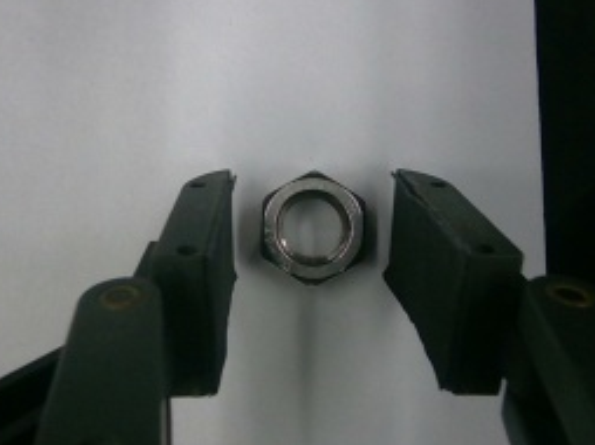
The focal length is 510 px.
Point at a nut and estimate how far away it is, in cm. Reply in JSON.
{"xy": [310, 268], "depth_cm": 10.1}
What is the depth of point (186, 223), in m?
0.076
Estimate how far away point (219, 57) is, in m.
0.118
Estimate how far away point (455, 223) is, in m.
0.076
